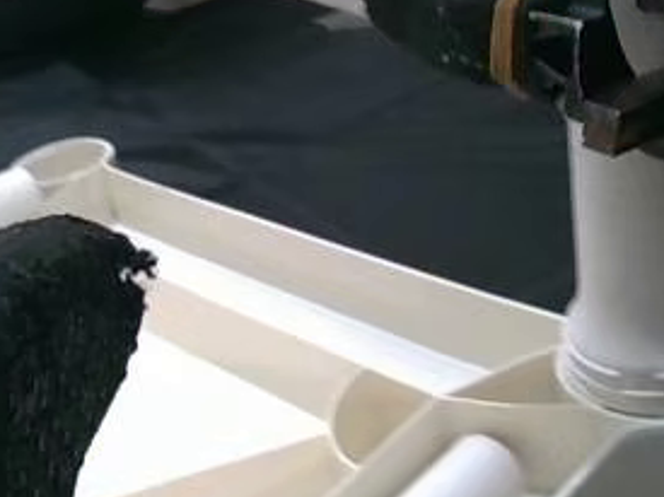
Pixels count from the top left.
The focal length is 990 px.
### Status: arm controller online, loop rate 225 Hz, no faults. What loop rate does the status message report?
225 Hz

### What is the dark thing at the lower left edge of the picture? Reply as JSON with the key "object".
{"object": "gripper finger with a rough black surface"}

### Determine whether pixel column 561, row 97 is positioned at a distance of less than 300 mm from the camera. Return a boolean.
True

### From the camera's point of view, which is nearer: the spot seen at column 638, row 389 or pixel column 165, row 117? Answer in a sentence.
Of the two, the spot seen at column 638, row 389 and pixel column 165, row 117, the one nearest the camera is the spot seen at column 638, row 389.

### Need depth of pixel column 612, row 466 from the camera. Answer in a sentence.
Pixel column 612, row 466 sits 262 mm from the camera.

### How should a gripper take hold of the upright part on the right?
Close around its smooth, round side with a gentle, even grip, so that it doesn't slip or crack.

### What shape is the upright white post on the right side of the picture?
Cylindrical, like a tube

